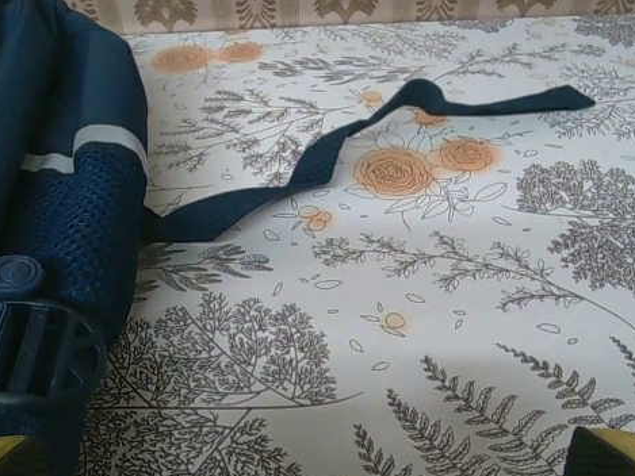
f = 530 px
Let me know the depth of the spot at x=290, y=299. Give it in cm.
Looks like 21.7 centimeters.
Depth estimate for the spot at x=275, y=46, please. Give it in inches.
Estimated at 14.7 inches.
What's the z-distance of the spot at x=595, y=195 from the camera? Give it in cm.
The spot at x=595, y=195 sits about 25.9 centimeters away.
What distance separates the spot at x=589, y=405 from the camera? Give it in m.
Somewhere near 0.183 meters.
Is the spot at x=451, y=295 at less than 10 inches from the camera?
Yep
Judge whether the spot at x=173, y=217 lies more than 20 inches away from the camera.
Nope
